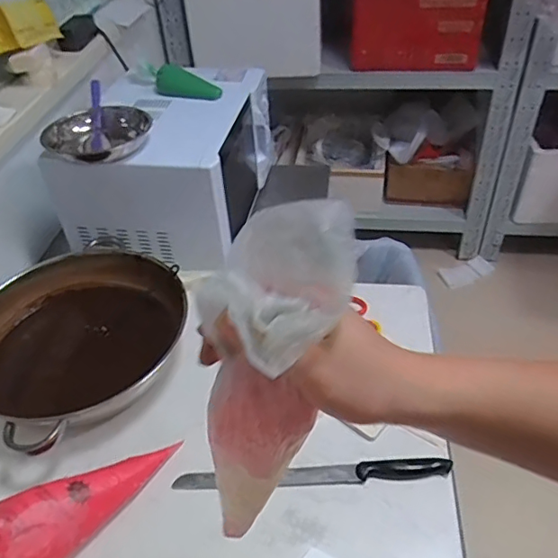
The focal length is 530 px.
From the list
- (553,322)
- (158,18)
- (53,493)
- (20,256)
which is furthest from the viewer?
(553,322)

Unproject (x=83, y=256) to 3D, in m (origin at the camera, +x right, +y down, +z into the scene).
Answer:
(-0.350, -0.039, 0.946)

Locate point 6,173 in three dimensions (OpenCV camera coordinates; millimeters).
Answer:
(-511, -198, 991)

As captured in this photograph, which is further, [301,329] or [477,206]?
[477,206]

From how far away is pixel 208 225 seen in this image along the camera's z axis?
0.971 meters

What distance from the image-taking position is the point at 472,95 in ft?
6.018

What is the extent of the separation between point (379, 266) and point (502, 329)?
78.8cm

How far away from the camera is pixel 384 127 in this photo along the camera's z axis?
6.973ft

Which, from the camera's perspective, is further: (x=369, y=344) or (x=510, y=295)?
(x=510, y=295)

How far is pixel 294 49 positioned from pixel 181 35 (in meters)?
0.385

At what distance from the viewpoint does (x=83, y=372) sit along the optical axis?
117.1 cm

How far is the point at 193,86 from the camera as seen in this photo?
1.087m

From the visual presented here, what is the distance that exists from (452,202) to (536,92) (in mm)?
577

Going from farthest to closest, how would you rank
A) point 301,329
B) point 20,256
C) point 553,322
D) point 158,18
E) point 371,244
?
point 553,322, point 158,18, point 371,244, point 20,256, point 301,329

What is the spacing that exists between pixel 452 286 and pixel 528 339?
35.8 centimetres

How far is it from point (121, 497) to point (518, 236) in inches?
79.37

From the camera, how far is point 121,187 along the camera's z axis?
93.1 centimetres

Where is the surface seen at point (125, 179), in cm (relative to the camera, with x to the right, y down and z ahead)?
(-26.6, -17.2, 91.6)

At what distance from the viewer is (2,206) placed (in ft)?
3.248

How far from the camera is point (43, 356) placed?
1.126 metres

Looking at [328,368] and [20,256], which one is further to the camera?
[20,256]

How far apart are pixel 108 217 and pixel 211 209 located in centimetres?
20.1

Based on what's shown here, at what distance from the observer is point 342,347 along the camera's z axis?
302 millimetres
